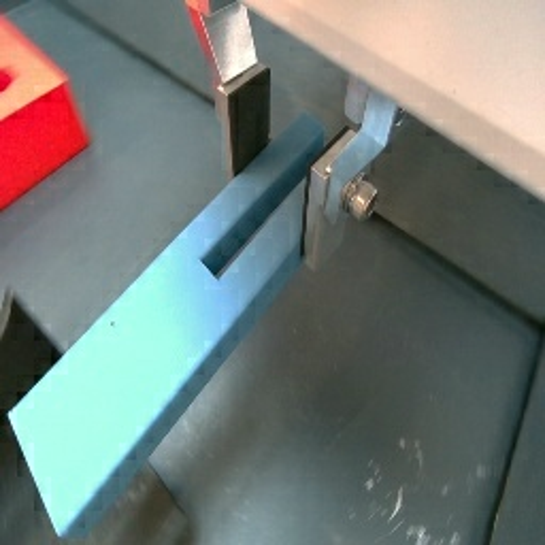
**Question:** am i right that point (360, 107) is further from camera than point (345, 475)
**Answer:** no

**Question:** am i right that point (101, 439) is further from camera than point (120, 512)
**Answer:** no

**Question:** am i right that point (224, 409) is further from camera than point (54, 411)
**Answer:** yes

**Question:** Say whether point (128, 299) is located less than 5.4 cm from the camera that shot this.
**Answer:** no

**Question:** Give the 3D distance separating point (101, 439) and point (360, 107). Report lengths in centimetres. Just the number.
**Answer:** 12.1

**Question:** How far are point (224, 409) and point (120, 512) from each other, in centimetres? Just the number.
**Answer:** 6.7

